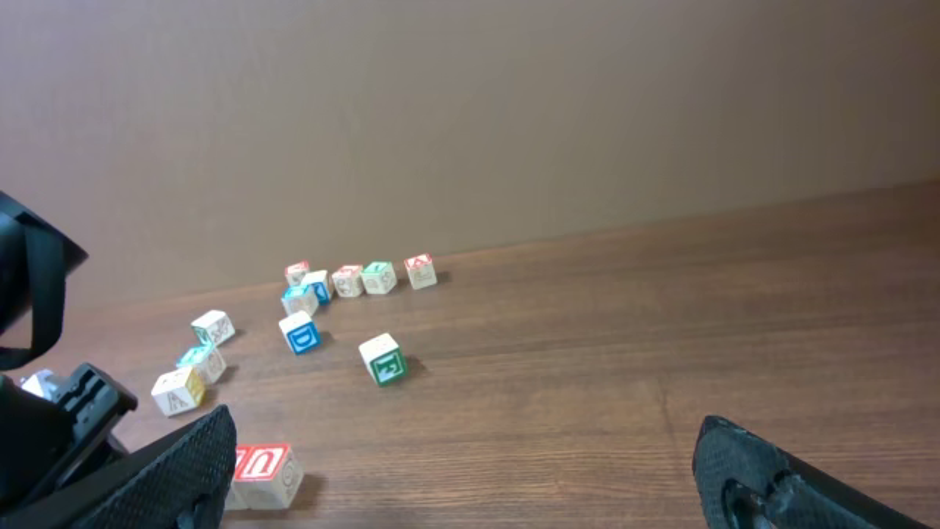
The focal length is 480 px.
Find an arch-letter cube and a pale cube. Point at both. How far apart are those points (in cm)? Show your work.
Arch-letter cube: at (379, 351), depth ~ 41.6 cm
Pale cube: at (178, 391), depth ~ 43.8 cm
Difference across the image ~ 19.5 cm
Depth difference = 43.8 - 41.6 = 2.2 cm
Straight-line distance = sqrt(difference across the image**2 + depth difference**2) = sqrt(19.5**2 + 2.2**2) = 19.6 cm
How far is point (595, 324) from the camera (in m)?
0.438
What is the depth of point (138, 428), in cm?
43.8
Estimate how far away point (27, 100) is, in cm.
60.7
